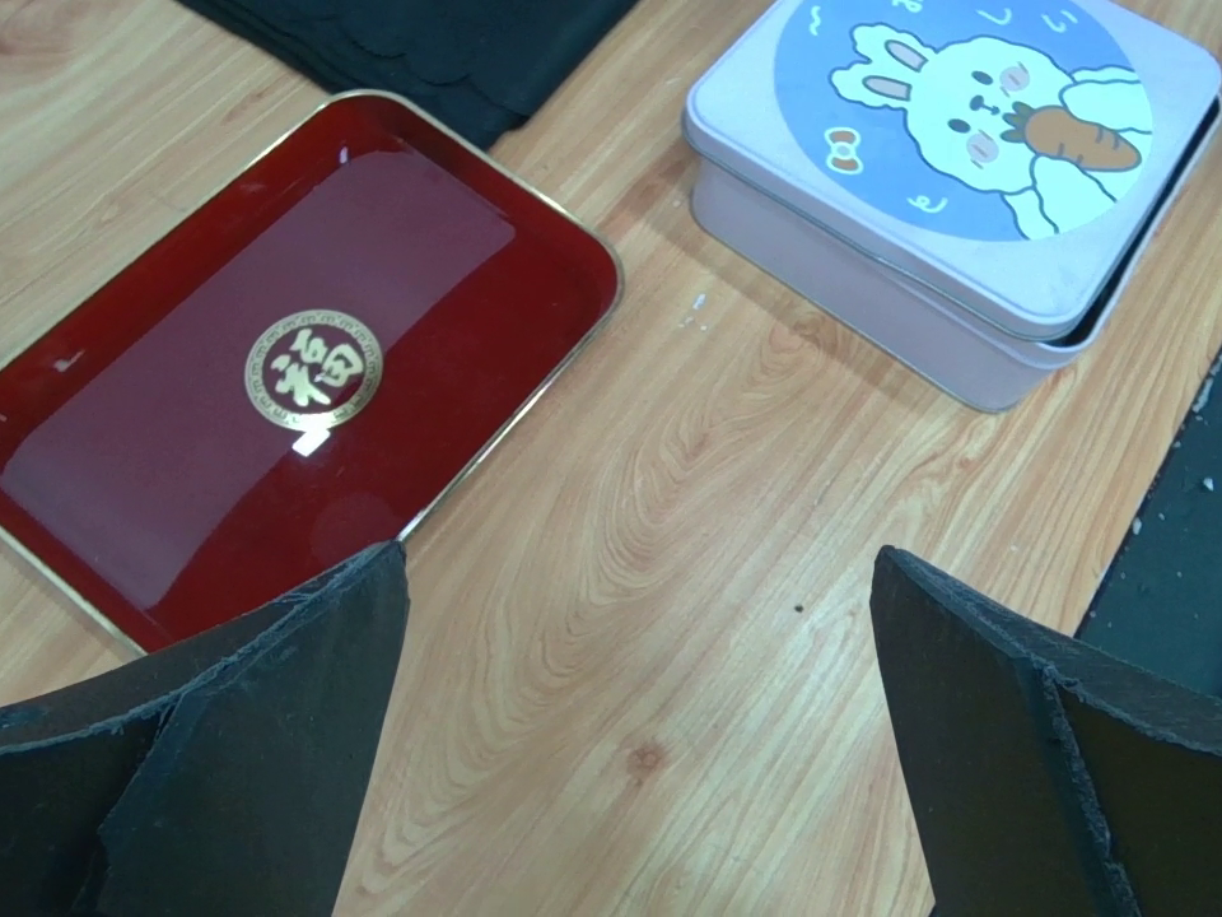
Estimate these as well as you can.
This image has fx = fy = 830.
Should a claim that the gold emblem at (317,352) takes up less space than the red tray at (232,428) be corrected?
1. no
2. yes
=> 1
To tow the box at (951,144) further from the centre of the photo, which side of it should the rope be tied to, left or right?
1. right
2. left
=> 1
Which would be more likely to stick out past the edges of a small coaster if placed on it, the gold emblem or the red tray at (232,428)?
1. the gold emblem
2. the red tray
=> 2
